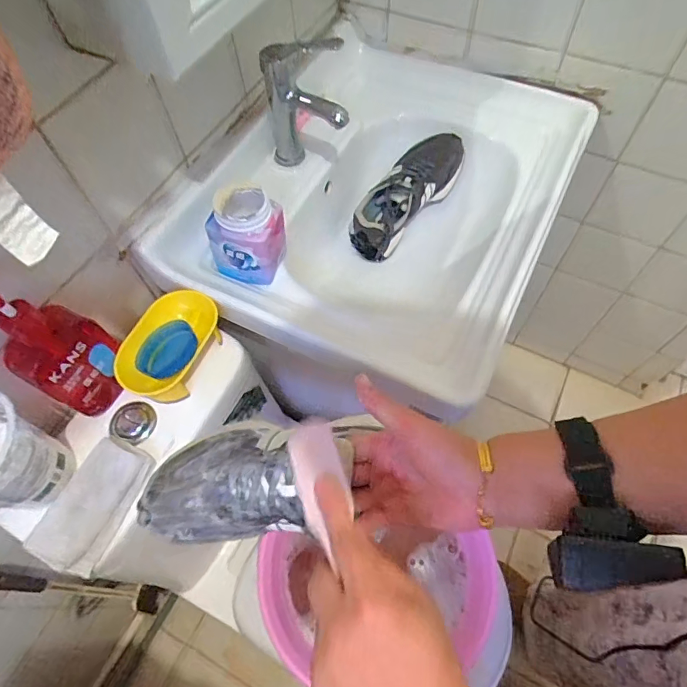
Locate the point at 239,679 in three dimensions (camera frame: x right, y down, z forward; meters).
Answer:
(-0.247, 0.794, 1.103)

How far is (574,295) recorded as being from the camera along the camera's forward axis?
3.843 feet

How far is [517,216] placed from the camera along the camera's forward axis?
70.8cm

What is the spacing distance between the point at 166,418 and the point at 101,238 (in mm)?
244

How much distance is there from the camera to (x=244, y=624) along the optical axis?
758mm

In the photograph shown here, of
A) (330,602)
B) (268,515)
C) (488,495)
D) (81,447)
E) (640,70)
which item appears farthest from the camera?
(640,70)

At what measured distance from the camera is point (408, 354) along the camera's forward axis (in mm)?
611

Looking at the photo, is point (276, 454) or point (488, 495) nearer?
point (488, 495)

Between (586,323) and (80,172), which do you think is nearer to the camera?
(80,172)

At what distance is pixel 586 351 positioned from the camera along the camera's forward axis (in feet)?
4.352

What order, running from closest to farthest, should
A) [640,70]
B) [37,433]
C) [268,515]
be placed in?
[268,515], [37,433], [640,70]

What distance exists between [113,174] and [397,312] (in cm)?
42.2

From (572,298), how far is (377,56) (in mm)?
734

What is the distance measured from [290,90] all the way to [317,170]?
0.149 m

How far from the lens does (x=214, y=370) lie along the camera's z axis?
0.638 meters

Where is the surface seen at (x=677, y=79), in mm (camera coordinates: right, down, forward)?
(513, -405, 715)

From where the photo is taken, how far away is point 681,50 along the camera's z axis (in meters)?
0.672

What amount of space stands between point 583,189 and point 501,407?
0.683 metres

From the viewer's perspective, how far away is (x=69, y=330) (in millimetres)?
521

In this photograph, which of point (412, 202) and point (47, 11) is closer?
point (47, 11)

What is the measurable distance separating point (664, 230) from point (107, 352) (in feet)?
3.292

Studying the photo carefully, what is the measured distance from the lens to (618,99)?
2.490ft

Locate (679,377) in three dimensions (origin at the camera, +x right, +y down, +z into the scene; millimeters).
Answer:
(1006, 103, 1394)
